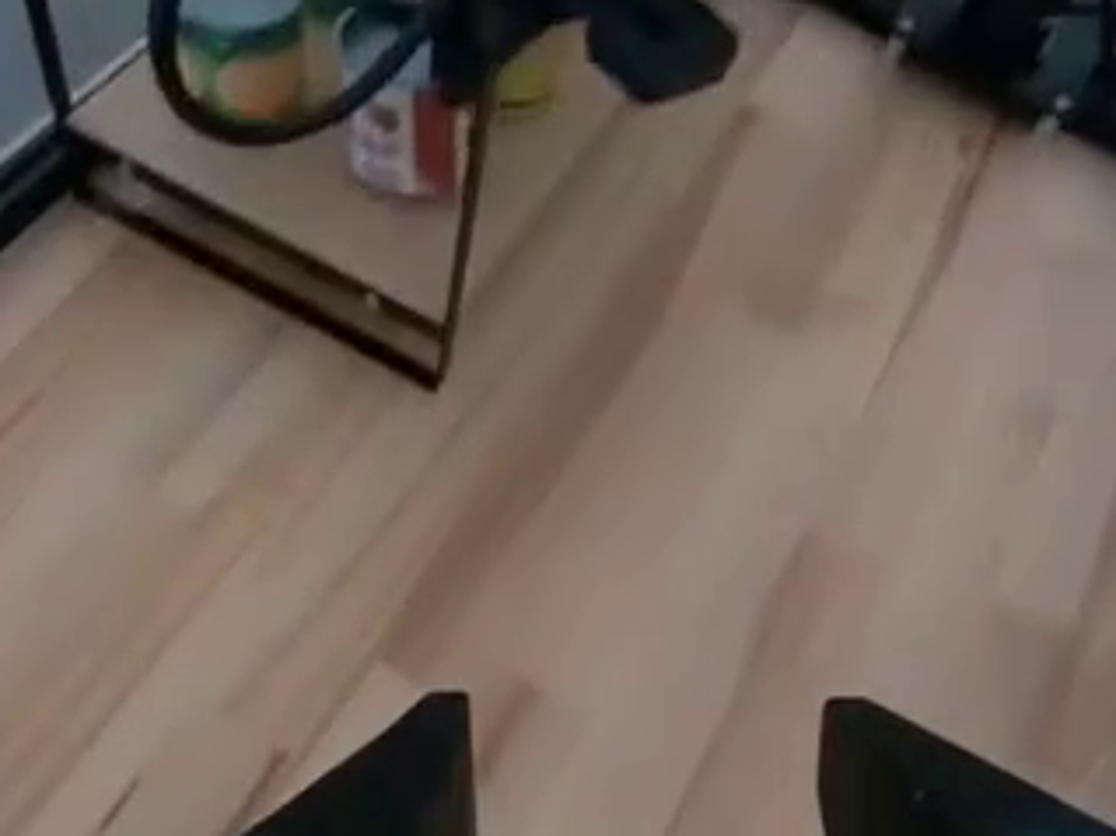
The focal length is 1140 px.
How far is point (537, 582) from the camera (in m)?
0.493
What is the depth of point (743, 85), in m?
0.678
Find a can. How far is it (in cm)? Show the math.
Pixel: (243, 12)
Endpoints: (180, 34), (302, 34)
Apparent span = 302 − 180 = 122 px
Real span ≈ 5.1 cm
Depth = focal length × real span ÷ apparent span = 1140 × 5.1 ÷ 122 = 47.7 cm
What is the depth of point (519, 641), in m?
0.478
